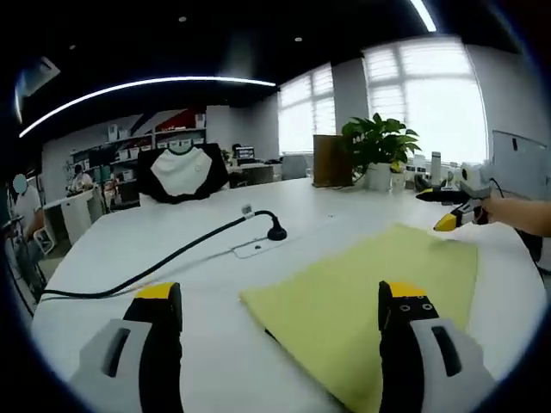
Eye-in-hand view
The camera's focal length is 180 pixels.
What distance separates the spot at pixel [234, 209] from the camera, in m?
The spot at pixel [234, 209] sits about 0.538 m away.

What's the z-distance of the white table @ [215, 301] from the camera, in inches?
Estimated at 7.0 in.

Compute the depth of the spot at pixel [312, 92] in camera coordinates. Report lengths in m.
The depth is 3.034 m.

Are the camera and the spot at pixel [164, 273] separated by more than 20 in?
Nope

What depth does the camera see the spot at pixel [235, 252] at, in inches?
It's about 11.5 in away.

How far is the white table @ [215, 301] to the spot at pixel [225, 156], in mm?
It's about 3013 mm.

